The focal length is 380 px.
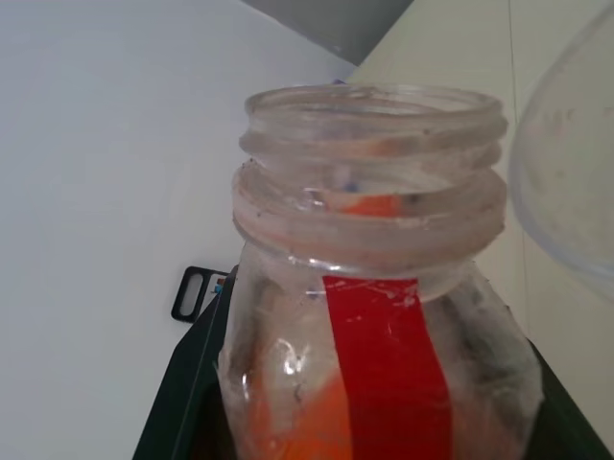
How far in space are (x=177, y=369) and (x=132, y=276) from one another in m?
0.514

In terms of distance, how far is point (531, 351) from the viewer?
7.6cm

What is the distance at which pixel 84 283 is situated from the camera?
0.505 metres

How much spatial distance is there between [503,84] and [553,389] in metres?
0.324

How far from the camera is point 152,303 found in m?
0.525

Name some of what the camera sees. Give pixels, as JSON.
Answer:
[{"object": "red strip", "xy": [389, 364]}, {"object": "orange-red drink", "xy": [288, 422]}]

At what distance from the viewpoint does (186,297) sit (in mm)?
536

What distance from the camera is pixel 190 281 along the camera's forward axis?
0.545 meters

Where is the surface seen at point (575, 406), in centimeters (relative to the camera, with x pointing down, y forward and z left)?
(3.1, 6.7, -4.8)

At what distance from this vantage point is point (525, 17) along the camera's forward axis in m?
0.345

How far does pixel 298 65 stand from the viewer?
0.785 metres

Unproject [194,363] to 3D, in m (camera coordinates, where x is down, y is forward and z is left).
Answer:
(0.022, 0.065, 0.019)

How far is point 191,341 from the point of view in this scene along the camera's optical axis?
0.228 feet
